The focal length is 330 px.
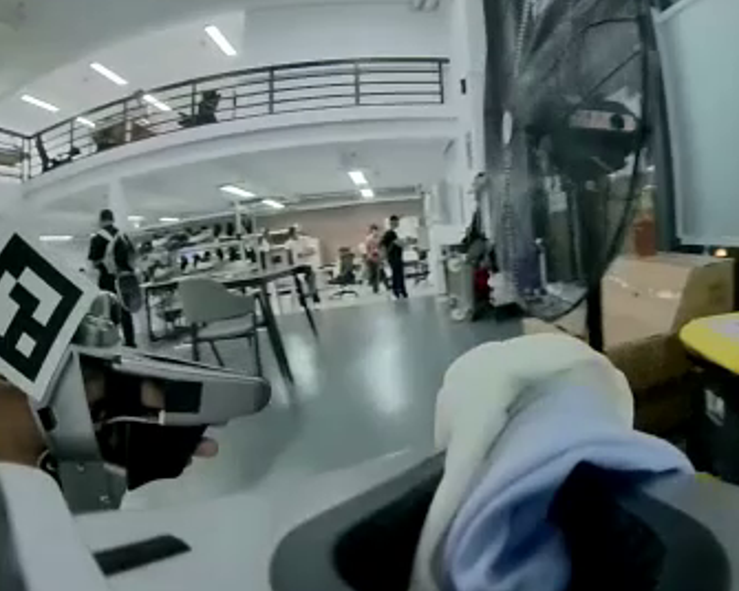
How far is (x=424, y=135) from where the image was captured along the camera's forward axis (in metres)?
4.927

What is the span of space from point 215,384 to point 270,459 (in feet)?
4.968

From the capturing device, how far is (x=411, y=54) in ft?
16.157

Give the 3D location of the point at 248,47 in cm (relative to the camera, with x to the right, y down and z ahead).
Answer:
(-234.7, -401.9, 514.3)

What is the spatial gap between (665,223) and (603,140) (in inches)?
47.89

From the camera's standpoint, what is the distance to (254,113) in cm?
528.1

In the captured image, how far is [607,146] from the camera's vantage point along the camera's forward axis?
0.476 metres

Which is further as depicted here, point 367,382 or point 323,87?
point 323,87

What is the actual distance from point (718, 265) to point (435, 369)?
1782mm

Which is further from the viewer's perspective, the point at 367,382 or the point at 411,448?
the point at 367,382

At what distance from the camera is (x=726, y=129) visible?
761mm

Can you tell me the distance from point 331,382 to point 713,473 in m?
2.149

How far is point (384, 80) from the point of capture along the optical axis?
5.021 meters

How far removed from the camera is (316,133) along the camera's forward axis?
199.68 inches

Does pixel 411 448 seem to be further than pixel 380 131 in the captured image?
No

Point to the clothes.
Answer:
(521, 497)

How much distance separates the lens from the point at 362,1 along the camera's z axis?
15.912 feet

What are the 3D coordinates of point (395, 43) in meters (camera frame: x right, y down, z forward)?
(0.130, -4.187, 4.924)
